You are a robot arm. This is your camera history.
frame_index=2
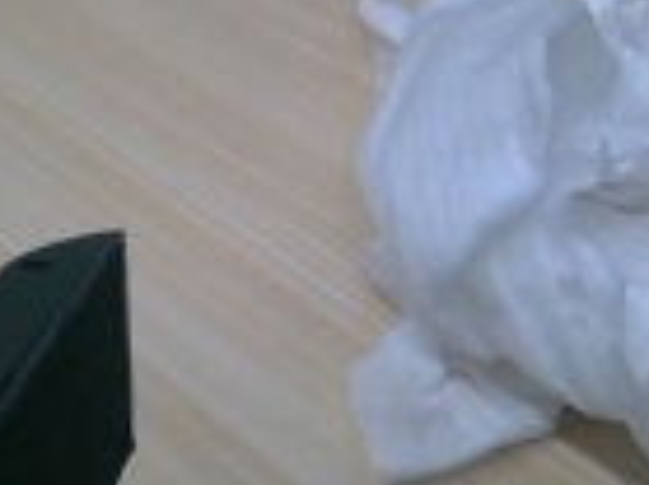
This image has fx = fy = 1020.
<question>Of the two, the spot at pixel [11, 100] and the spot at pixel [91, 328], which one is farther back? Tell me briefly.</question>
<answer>The more distant is the spot at pixel [11, 100].</answer>
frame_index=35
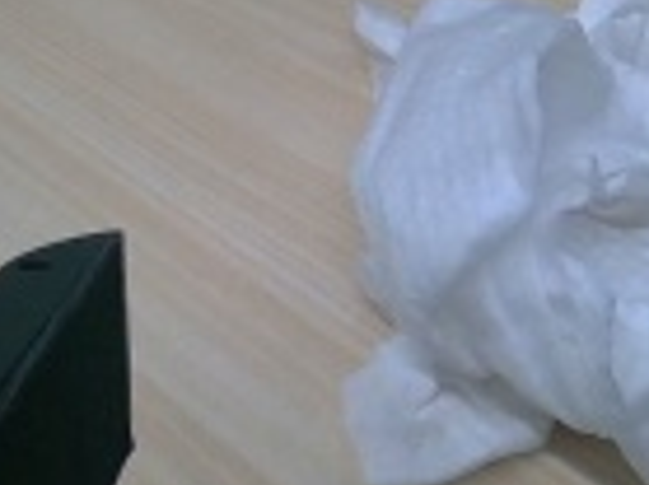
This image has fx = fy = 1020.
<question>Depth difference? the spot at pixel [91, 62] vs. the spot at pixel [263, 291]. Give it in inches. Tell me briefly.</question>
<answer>My estimate is 1.8 inches.</answer>
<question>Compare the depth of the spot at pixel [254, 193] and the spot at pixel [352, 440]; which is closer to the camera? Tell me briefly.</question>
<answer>The spot at pixel [352, 440] sits closer.</answer>
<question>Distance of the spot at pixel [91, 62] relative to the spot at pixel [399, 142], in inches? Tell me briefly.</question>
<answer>About 4.3 inches.</answer>
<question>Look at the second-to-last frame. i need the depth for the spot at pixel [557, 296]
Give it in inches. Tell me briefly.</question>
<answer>It's about 5.6 inches away.</answer>
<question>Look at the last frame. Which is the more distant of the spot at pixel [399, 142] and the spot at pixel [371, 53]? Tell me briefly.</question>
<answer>The spot at pixel [371, 53], I'd say.</answer>
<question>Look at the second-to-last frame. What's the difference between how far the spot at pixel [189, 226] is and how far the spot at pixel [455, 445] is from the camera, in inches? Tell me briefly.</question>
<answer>I'd say 1.6 inches.</answer>
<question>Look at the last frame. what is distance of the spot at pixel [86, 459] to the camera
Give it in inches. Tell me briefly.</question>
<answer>Its depth is about 3.4 inches.</answer>
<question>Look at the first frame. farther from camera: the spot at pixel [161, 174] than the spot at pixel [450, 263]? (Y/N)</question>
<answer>Y</answer>
